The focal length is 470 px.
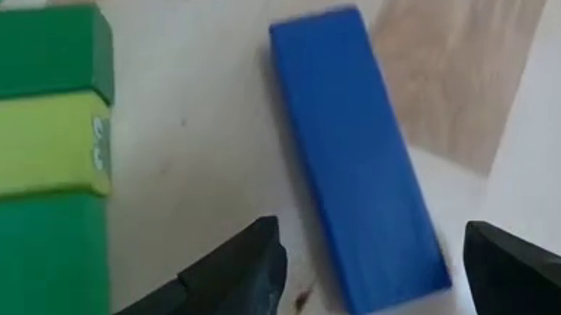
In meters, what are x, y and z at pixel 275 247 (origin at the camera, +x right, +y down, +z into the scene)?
(-0.001, 0.018, 0.095)

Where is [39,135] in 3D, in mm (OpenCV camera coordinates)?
(-55, -5, 115)

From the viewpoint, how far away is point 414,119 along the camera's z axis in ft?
0.421

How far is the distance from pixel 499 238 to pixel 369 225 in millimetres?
28

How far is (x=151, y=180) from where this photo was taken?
12.5 centimetres

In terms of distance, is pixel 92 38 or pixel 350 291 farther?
pixel 92 38

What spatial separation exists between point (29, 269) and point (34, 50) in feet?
0.174

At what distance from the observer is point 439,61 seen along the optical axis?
13.3 cm

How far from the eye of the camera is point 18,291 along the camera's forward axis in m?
0.106

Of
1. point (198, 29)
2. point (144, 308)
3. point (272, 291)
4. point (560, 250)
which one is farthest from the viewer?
point (198, 29)

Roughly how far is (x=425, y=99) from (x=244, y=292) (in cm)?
8.0

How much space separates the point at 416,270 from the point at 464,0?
8.6cm

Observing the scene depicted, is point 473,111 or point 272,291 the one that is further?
point 473,111

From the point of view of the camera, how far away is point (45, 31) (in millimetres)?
123

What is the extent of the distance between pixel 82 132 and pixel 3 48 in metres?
0.031

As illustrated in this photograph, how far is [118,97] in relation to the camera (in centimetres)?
13.2

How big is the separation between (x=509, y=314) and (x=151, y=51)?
0.111 m

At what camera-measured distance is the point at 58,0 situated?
142 mm

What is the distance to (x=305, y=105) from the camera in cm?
11.5

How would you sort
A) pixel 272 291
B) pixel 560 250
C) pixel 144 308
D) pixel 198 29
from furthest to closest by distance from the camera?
pixel 198 29 → pixel 560 250 → pixel 272 291 → pixel 144 308

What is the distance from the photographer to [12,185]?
0.112 metres

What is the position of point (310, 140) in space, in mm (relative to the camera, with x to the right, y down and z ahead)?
(7, -4, 112)
